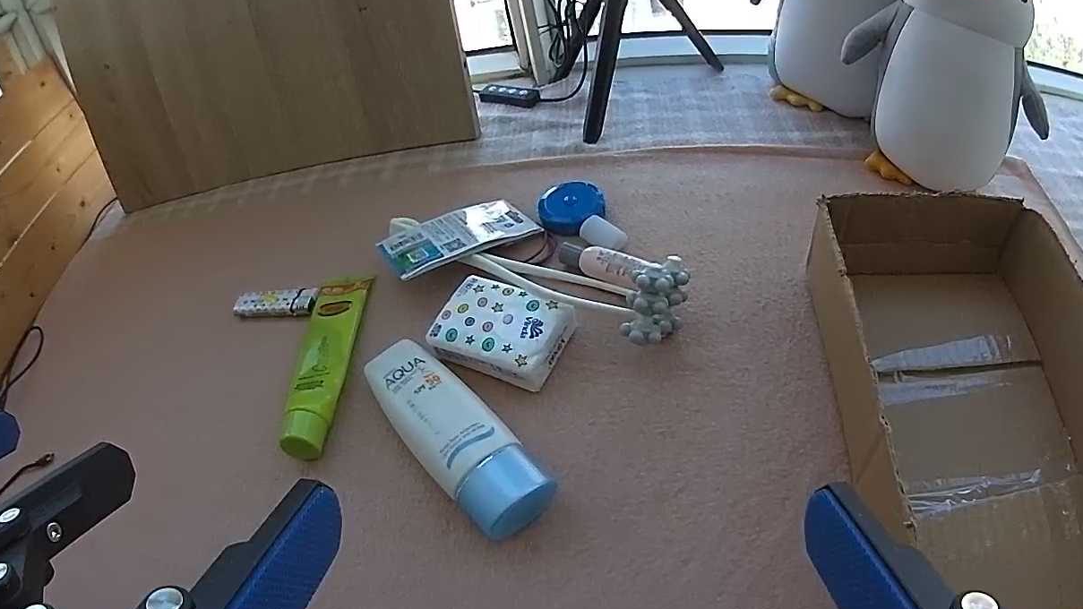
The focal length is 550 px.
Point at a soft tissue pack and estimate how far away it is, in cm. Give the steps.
Position in the image: (501, 335)
Edges: (484, 373), (517, 287)
Apparent size = √((517 − 484)² + (373 − 287)²) = 92 px
Real size ≈ 5.6 cm
Distance from the camera = focal length × real size ÷ apparent size = 550 × 5.6 ÷ 92 = 33.5 cm
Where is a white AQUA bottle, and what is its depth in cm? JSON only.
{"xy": [442, 420], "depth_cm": 28.3}
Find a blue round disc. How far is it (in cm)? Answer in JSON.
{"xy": [569, 206], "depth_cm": 40.0}
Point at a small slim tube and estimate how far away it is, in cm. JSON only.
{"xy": [605, 262], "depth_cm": 35.2}
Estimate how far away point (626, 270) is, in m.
0.344
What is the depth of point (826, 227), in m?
0.282
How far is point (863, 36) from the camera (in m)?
0.352
